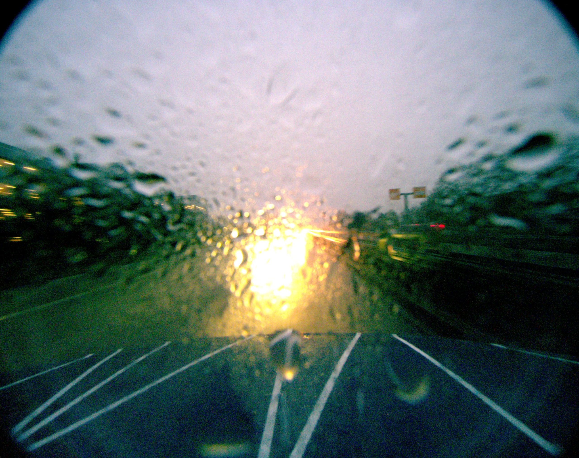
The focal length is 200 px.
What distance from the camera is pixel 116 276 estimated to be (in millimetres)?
8637

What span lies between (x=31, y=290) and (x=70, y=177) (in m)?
22.5

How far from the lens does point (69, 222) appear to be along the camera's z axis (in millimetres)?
23774

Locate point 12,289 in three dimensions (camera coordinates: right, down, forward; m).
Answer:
(-9.30, 1.96, 6.80)

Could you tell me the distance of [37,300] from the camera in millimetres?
5677

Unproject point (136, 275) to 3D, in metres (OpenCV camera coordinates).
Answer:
(-6.47, 1.86, 8.52)

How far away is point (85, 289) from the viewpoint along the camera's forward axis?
21.6 ft

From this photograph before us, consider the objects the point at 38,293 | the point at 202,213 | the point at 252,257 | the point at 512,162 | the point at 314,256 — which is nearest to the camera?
the point at 38,293

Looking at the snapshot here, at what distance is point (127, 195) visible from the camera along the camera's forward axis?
28721 millimetres

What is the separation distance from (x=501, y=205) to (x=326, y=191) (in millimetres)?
25141

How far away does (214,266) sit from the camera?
10042 mm

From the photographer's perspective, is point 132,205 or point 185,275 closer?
point 185,275

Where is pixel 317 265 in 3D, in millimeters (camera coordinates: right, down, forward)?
(1248, 1562, 9351)

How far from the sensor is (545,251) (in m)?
2.67

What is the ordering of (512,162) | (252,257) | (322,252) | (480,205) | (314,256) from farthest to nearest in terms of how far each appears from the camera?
(480,205), (512,162), (322,252), (252,257), (314,256)

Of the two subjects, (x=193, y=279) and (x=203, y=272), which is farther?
(x=203, y=272)

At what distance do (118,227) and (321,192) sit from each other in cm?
2670

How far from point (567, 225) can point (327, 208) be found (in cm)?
2534

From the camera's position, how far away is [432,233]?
37.1ft

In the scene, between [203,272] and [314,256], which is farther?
[314,256]

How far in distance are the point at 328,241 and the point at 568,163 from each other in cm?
3501

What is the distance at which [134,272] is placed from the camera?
9.35 meters

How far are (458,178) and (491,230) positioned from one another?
855 inches
